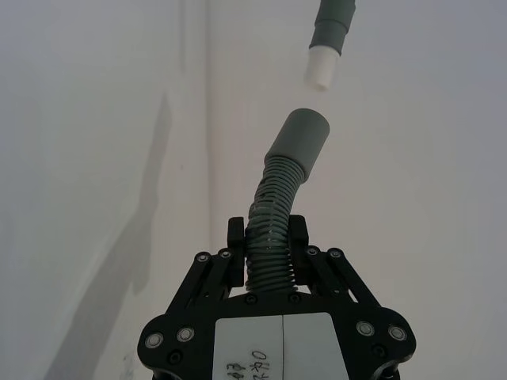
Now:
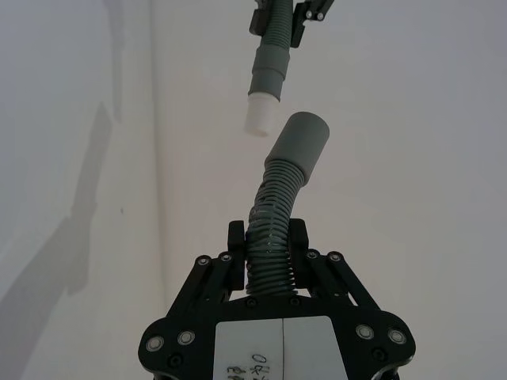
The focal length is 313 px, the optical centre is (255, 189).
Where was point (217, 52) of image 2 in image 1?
[273, 17]
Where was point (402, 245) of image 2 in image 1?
[454, 228]
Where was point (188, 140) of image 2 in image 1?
[239, 109]
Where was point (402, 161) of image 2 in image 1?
[465, 139]
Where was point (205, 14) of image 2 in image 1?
out of view
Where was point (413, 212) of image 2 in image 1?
[471, 195]
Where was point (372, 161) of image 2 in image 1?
[431, 137]
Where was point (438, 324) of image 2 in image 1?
[487, 312]
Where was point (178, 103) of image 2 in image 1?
[231, 70]
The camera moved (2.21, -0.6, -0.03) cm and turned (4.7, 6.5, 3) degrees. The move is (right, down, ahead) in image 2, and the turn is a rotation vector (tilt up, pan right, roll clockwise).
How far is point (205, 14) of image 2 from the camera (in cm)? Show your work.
Match in image 1: out of view, so can't triangulate
Depth ≈ 53.1 cm
